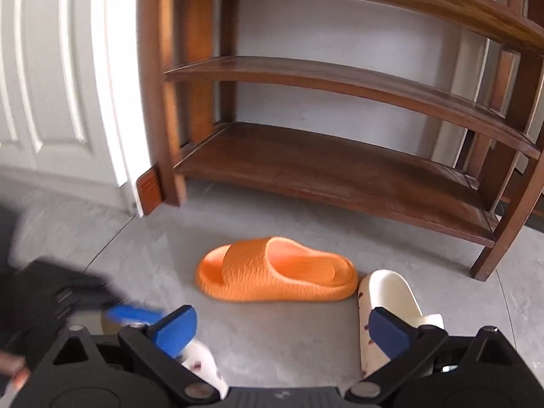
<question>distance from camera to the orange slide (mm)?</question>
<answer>381</answer>
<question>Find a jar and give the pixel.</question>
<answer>no jar visible</answer>
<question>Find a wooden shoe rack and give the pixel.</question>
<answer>column 326, row 168</answer>
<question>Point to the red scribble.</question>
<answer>red scribble not found</answer>
